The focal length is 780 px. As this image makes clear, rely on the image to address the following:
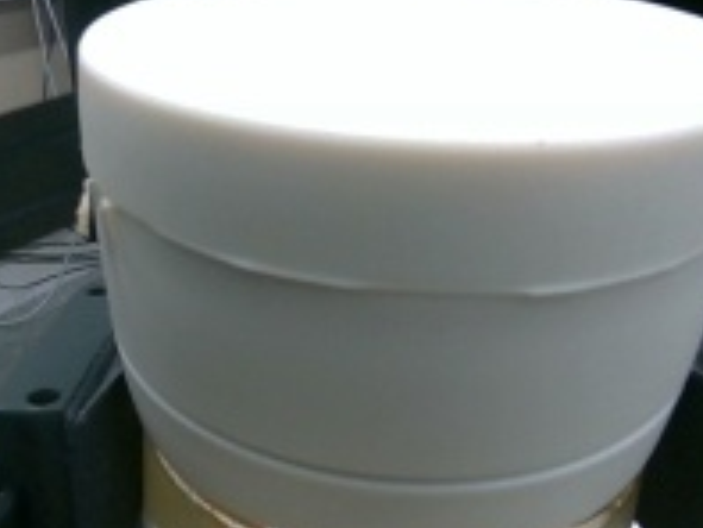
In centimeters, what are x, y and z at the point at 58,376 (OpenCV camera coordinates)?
(-2.9, 1.1, 7.4)

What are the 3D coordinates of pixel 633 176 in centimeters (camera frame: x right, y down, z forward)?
(1.6, -0.5, 4.5)

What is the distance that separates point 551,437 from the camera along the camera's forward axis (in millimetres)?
54

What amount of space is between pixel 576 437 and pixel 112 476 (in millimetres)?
45

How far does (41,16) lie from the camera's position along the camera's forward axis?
5.337ft

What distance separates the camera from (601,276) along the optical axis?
0.154 ft

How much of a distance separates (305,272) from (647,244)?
2.1cm

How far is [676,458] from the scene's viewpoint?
83 mm

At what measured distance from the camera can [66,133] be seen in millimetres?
354

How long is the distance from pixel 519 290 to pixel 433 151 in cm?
1.0

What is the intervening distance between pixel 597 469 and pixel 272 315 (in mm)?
29

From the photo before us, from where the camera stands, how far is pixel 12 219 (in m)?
0.346

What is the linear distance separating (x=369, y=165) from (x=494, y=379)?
0.055ft

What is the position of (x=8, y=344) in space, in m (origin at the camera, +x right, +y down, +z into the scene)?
(-0.730, 0.171, 1.614)

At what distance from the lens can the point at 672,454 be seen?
8.4 centimetres

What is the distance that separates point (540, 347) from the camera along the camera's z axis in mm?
49

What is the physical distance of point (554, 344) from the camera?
4.9 centimetres
